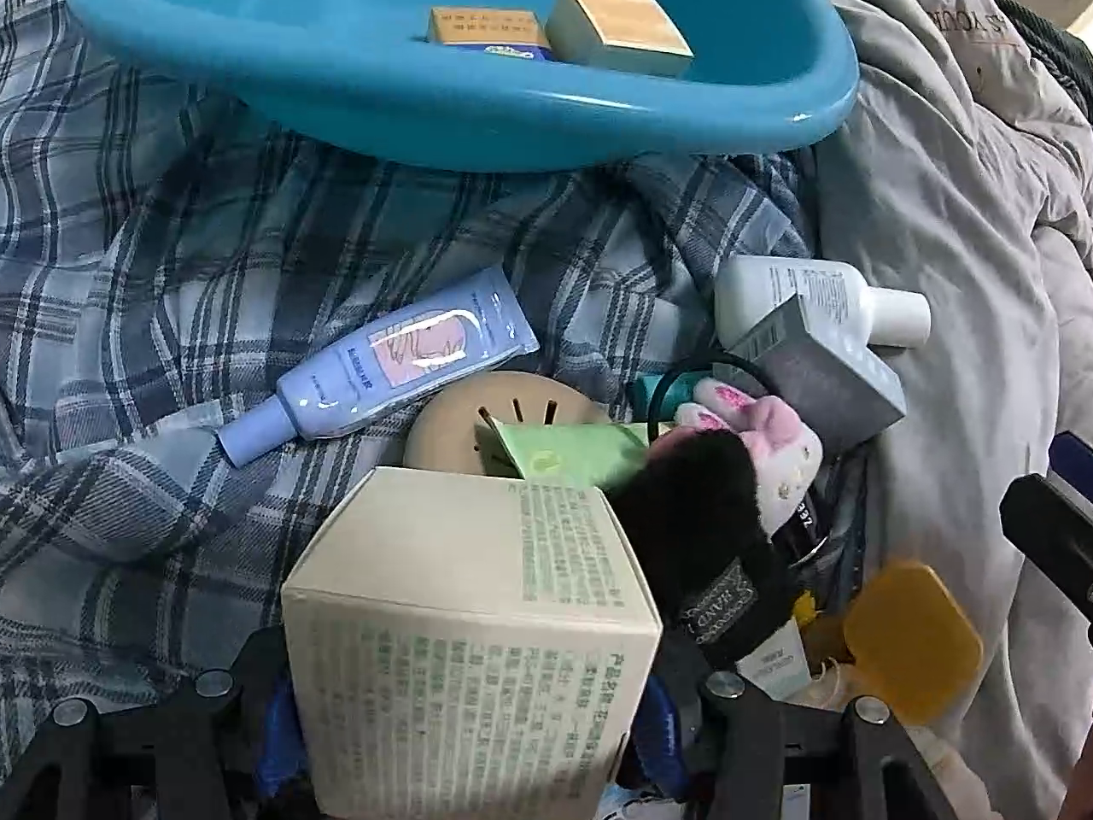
If this photo were rotated 180 degrees, would the lilac squeeze tube end up left of centre?
Answer: No.
If this photo were printed as a transparency, would the lilac squeeze tube appear on the right or left when viewed face-up?
Answer: Left.
